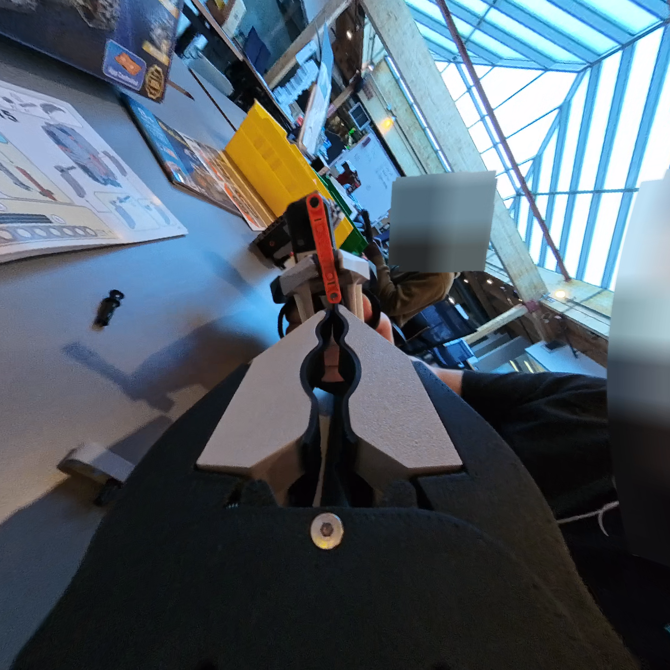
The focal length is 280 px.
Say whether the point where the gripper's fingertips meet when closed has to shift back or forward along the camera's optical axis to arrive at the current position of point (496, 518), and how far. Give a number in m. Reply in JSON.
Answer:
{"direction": "back", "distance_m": 0.098}

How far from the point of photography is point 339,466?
0.783 feet

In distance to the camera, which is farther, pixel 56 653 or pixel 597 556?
pixel 597 556

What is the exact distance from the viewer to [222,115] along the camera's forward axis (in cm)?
68.9

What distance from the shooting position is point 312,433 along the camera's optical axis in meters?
0.072

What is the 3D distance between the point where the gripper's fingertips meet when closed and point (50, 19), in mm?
293

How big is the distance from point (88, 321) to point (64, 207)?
79 mm

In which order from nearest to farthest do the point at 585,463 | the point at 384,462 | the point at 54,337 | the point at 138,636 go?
1. the point at 138,636
2. the point at 384,462
3. the point at 54,337
4. the point at 585,463

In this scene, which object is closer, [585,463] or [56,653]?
[56,653]

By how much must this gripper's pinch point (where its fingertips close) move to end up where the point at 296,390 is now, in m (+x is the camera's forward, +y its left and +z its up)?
(-0.068, 0.011, -0.031)

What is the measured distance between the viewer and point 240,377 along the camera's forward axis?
90 mm

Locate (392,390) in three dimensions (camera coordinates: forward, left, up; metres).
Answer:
(0.084, -0.017, -0.017)

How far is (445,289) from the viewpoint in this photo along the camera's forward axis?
135.6 centimetres

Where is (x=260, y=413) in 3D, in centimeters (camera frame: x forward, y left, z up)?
(7.8, 2.1, -2.2)

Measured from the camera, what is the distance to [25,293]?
0.430 feet

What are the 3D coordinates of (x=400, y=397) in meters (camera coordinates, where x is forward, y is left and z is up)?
(0.082, -0.019, -0.018)

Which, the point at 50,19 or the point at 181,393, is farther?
the point at 50,19

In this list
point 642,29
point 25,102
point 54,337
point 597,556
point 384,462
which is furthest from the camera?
point 642,29

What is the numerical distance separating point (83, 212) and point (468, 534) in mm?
252

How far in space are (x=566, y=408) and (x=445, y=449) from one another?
0.404 m

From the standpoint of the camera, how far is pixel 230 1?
2.196 m

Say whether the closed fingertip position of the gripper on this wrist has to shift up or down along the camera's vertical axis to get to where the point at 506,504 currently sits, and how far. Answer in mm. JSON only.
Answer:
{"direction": "down", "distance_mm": 49}

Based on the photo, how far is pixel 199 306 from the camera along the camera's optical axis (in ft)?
0.747

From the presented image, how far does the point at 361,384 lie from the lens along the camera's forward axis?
0.286 ft

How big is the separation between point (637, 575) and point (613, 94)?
7.533m

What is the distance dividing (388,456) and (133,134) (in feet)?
1.300

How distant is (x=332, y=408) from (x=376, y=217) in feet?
12.940
